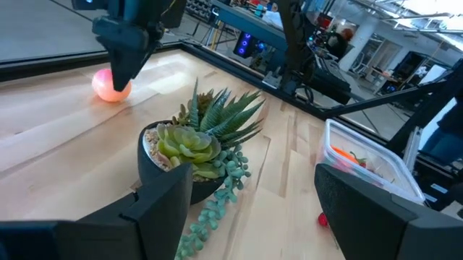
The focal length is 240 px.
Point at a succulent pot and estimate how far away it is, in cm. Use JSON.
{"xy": [150, 170], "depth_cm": 21.3}
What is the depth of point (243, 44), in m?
3.216
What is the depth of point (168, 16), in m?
3.378
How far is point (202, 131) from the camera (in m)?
0.244
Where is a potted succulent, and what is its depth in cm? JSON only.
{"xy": [195, 138], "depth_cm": 22.6}
